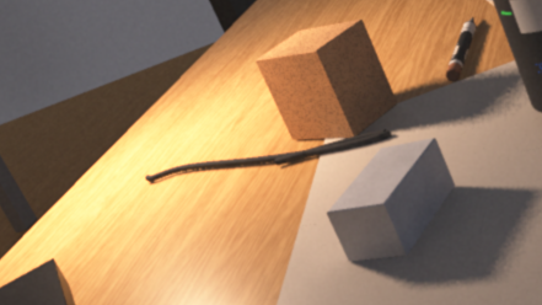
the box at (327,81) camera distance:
740 mm.
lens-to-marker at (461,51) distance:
807 mm.
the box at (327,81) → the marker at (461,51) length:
137 mm.
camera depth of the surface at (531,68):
607 mm.
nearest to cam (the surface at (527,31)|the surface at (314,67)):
The surface at (527,31).
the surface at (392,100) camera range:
778 mm.
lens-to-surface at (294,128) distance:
805 mm.
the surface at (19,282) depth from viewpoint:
708 mm.
